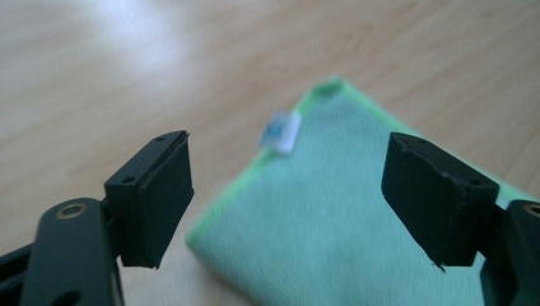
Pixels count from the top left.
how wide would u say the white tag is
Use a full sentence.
The white tag measures 21 millimetres across.
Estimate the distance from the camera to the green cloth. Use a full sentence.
The green cloth has a depth from the camera of 148 millimetres.
